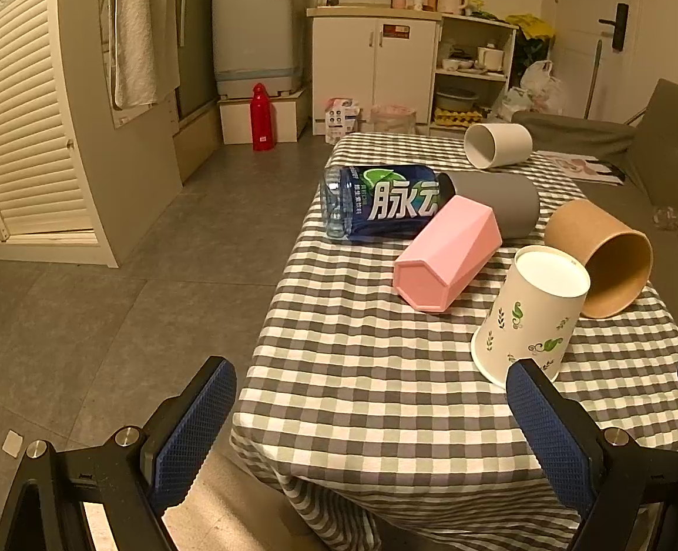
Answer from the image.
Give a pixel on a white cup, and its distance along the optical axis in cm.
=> 499,145, 46.8 centimetres
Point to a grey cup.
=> 496,201
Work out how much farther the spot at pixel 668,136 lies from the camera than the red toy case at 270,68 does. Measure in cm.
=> I can't answer that: there isn't a red toy case in the photo.
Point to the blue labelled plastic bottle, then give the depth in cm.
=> 378,207, 32.6 centimetres
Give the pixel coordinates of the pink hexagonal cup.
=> 446,251
